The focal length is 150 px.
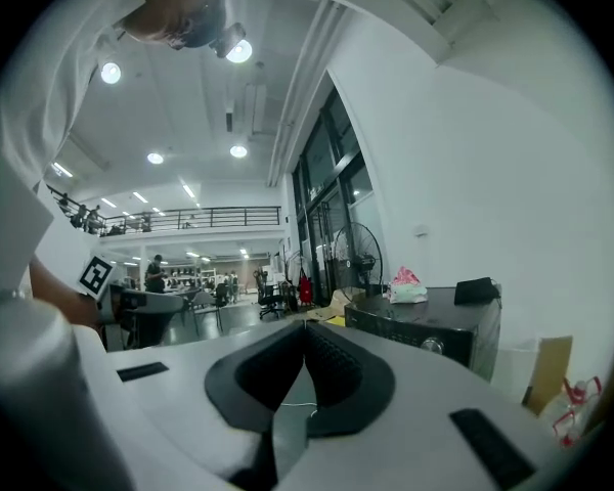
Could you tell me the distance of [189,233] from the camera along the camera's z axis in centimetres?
485.0

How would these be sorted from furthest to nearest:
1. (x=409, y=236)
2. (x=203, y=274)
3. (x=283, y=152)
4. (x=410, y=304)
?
1. (x=203, y=274)
2. (x=283, y=152)
3. (x=409, y=236)
4. (x=410, y=304)

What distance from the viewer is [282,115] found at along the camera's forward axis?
322.2 cm

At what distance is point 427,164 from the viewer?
0.938 metres

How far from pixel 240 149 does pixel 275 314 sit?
518.1 centimetres

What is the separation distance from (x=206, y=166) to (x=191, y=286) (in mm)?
4641

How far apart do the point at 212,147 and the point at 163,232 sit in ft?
11.660

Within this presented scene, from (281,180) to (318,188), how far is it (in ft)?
10.283

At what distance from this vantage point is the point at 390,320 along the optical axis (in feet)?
1.507

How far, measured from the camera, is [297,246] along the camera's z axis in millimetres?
5060

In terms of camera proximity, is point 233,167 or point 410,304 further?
point 233,167

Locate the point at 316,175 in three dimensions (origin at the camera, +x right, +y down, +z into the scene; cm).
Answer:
(25.5, -184.3, 384.6)

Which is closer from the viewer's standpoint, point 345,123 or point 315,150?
point 345,123

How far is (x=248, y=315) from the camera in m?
3.900

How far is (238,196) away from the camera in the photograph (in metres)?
5.838

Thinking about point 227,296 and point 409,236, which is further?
point 227,296

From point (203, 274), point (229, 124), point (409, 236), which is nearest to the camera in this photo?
point (409, 236)

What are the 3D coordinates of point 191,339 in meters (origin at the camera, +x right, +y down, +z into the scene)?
(-2.170, 1.772, 2.262)

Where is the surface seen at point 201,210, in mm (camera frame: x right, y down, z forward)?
(-4120, -1370, 5263)

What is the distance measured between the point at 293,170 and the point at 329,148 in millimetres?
2520

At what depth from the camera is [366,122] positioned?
1.438 meters

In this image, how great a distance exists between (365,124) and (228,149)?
491.9 cm

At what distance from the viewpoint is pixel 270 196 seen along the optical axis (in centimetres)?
621.0
